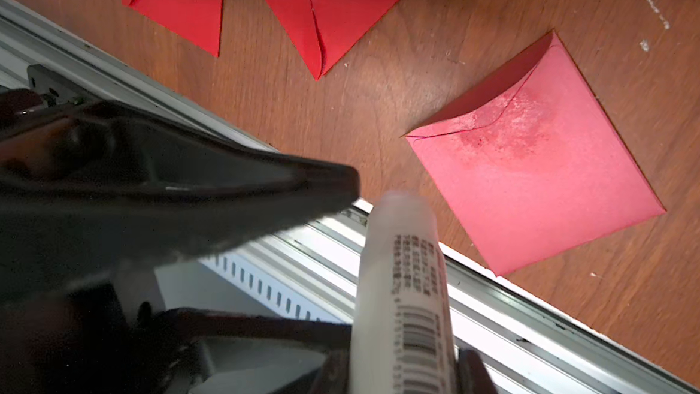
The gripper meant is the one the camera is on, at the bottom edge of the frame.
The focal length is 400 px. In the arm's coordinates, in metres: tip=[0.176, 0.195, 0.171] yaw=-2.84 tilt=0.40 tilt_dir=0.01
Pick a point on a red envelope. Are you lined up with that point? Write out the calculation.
Red envelope: at (521, 151)
Going straight down, the gripper lands at: (515, 146)
Gap right in the image ≈ 0.003 m
Gap up in the image ≈ -0.003 m
Image right, in the arm's axes = (cos(yaw), sin(yaw)) = (cos(-2.84), sin(-2.84)) = (-0.955, -0.297)
Image up, in the arm's axes = (-sin(yaw), cos(yaw)) = (0.297, -0.955)
Move = gap right × image right + gap up × image up = 0.003 × (-0.955, -0.297) + (-0.003) × (0.297, -0.955) = (-0.004, 0.002) m
Target = tip + move = (0.176, 0.195) + (-0.004, 0.002) = (0.172, 0.197) m
Distance to move = √((-0.004)² + 0.002²) = 0.004 m
Lined up (within 0.02 m)? 0.004 < 0.02, so yes
